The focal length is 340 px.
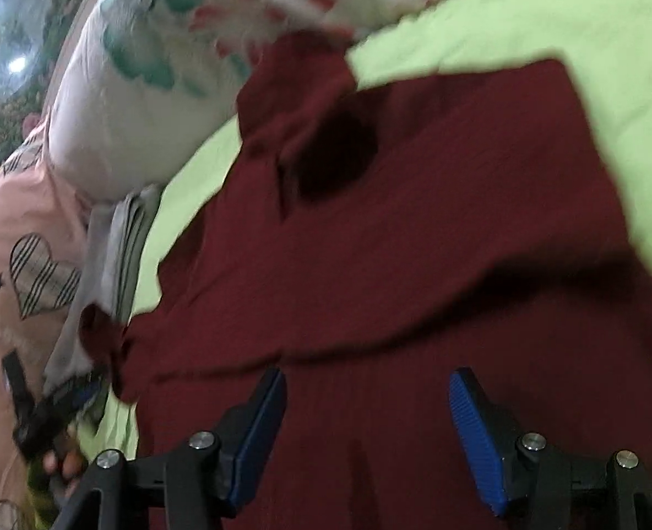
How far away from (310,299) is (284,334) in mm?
29

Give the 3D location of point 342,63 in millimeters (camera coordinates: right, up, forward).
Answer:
(13, 233, 346)

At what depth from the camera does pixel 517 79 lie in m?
0.17

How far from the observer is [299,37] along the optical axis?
14.23 inches

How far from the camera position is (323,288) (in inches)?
8.72

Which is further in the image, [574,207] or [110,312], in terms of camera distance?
[110,312]

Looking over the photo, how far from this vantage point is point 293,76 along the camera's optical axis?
0.35 metres

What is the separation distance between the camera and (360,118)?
0.845ft

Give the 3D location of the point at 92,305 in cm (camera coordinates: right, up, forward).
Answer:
(-39.0, -5.8, 46.6)

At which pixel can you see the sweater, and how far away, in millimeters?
[425, 255], 172 millimeters

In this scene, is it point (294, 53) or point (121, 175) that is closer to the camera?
point (294, 53)

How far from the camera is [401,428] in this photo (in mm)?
137

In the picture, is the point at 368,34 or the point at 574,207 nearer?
the point at 574,207

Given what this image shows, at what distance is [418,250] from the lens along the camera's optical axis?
7.01 inches

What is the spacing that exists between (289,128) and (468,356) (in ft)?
0.75

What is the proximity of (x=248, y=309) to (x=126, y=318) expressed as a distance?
42.6cm

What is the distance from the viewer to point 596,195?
10.6 cm

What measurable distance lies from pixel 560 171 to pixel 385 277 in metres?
0.11
